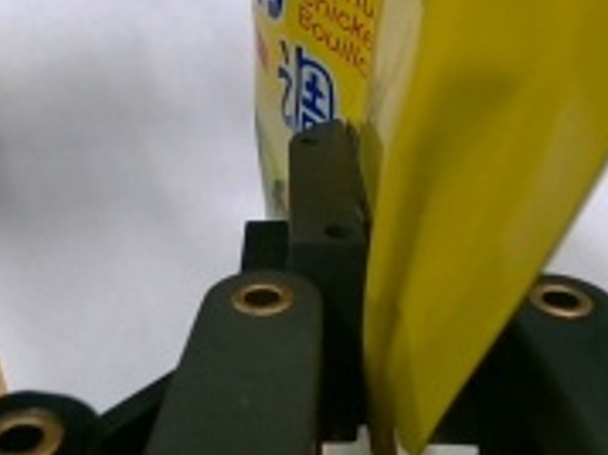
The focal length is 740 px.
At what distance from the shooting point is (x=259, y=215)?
0.843ft

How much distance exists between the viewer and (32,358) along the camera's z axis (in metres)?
0.231

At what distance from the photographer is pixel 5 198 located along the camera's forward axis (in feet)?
0.916

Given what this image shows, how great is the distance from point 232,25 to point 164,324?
6.41 inches

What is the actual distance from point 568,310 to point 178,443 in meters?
0.040

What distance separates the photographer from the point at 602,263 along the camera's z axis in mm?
228

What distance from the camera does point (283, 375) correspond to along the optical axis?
6.5 cm

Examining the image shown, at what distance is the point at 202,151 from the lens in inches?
11.14

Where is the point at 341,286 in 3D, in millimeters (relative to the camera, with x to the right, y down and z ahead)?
(4, 6, 84)

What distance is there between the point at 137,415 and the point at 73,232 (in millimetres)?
206

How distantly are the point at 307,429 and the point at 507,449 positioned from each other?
0.028 m

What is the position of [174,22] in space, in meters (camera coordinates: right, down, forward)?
(-0.062, -0.098, 0.345)

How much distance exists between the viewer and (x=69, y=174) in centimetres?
28.3

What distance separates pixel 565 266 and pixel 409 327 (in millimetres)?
167

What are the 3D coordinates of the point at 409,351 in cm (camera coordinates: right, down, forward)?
(1.1, 1.2, 7.7)

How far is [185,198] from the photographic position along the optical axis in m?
0.268

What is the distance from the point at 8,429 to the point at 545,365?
0.046 metres

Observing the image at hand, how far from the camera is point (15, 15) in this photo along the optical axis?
366 millimetres
